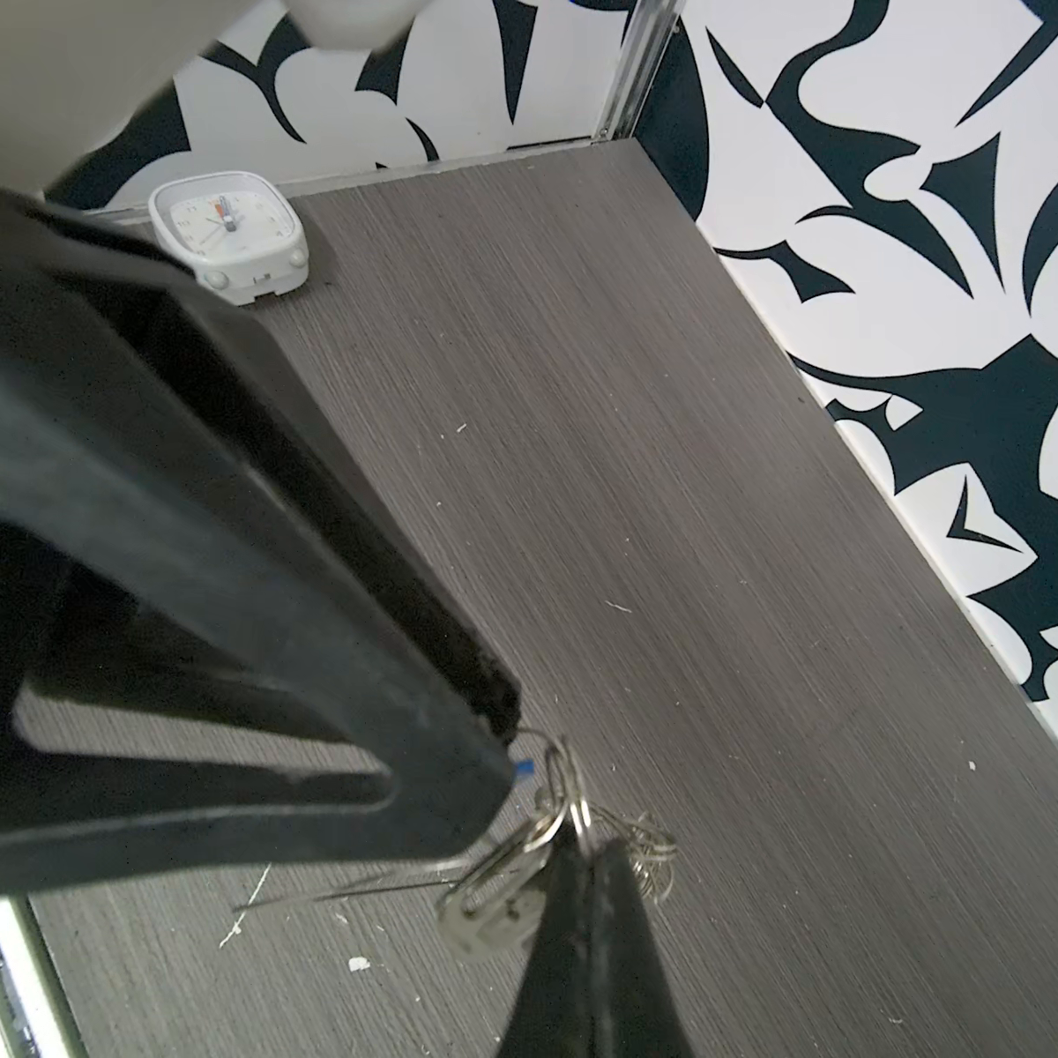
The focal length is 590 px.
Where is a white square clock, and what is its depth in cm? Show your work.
Pixel: (222, 218)
Edge pixels: (211, 173), (249, 302)
Size in pixels = sqrt((249 - 211)^2 + (302 - 173)^2) = 134 px
Actual size ≈ 10.0 cm
Depth = focal length * actual size / size in pixels = 590 * 10.0 / 134 = 44.0 cm
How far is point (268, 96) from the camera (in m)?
0.509
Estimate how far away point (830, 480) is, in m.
0.613
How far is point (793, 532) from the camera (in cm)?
56.8
